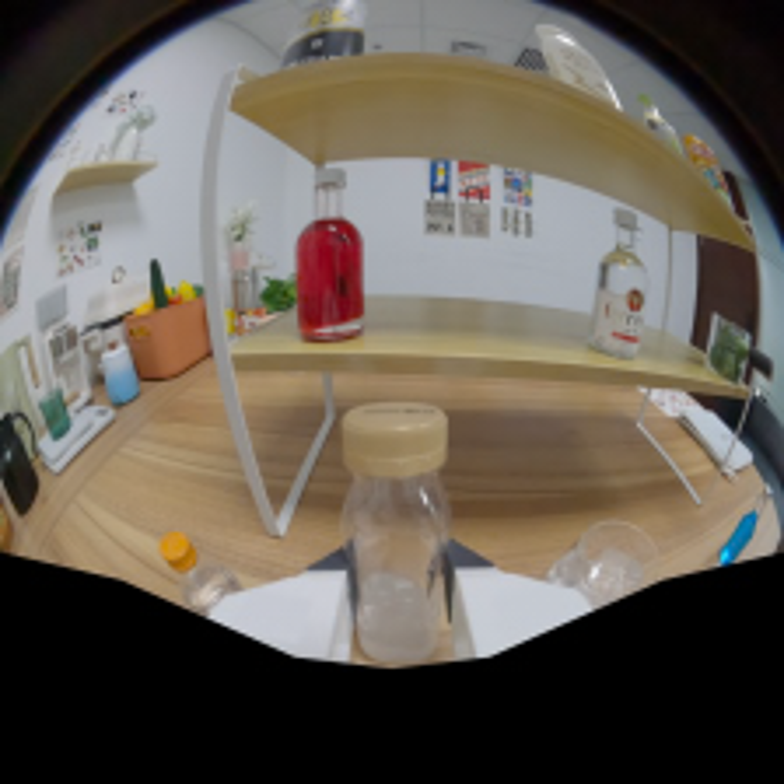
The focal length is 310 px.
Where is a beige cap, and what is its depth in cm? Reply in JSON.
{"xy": [393, 439], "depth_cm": 8.7}
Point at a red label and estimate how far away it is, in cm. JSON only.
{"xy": [617, 299], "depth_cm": 13.9}
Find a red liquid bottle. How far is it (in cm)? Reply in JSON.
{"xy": [330, 271], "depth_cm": 14.6}
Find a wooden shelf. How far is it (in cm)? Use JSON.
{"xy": [474, 341], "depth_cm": 16.9}
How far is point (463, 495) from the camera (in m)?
0.274
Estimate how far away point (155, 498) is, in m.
0.238
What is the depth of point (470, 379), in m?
0.520
